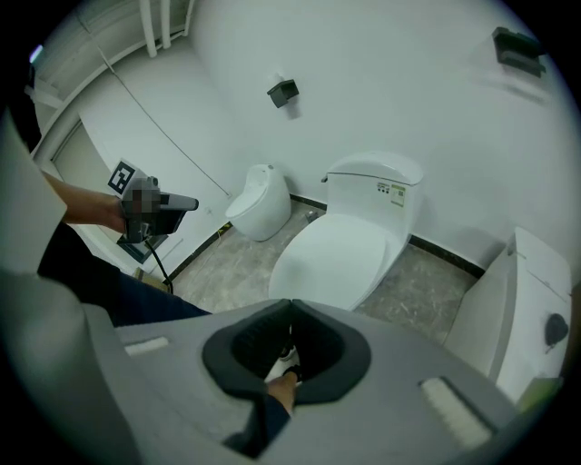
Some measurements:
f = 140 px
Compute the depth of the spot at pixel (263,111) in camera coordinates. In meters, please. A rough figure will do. About 0.99 m from the camera.
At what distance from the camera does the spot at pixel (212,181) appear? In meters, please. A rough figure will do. Maybe 1.60 m.
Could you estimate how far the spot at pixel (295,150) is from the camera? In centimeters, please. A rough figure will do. Maybe 110 cm.
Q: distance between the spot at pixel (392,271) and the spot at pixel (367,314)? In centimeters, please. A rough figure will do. Roughly 32 cm.
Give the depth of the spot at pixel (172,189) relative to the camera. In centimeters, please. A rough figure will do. It's about 134 cm away.
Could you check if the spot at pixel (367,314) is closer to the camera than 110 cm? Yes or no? Yes
